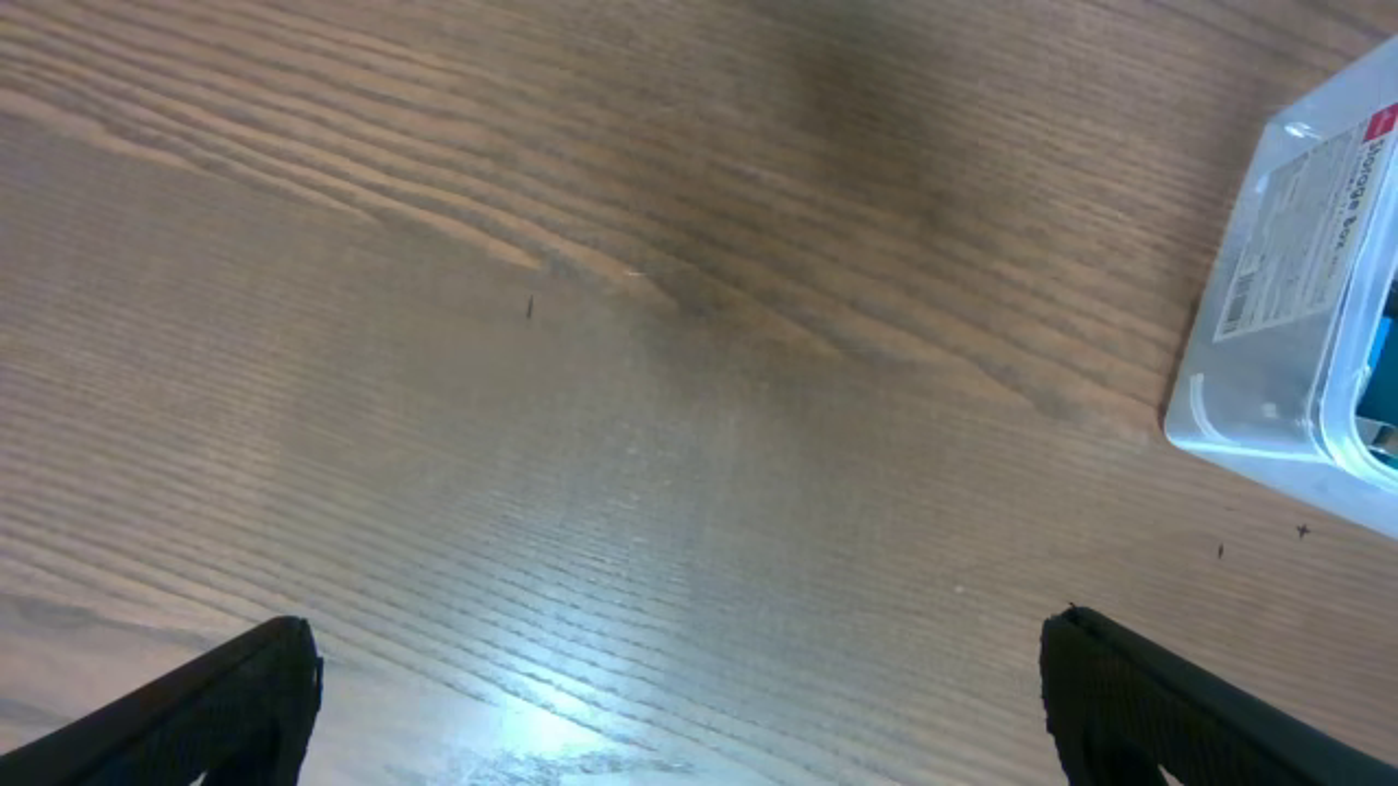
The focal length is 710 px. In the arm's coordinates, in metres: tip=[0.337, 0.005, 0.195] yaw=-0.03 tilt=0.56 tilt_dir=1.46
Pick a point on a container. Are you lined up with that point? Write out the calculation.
Container: at (1283, 352)
Where the gripper would land: (676, 526)
Gap right in the picture ≈ 0.209 m
Gap up in the picture ≈ 0.066 m
Picture right, in the arm's axes = (cos(yaw), sin(yaw)) = (cos(-0.03), sin(-0.03)) = (1.000, -0.030)
Picture up, in the arm's axes = (-sin(yaw), cos(yaw)) = (0.030, 1.000)
Move = gap right × picture right + gap up × picture up = 0.209 × (1.000, -0.030) + 0.066 × (0.030, 1.000) = (0.211, 0.060) m
Target = tip + move = (0.337, 0.005) + (0.211, 0.060) = (0.548, 0.065) m
Length of the move = √(0.211² + 0.060²) = 0.219 m
Lined up (within 0.02 m)? 0.219 ≥ 0.02, so no
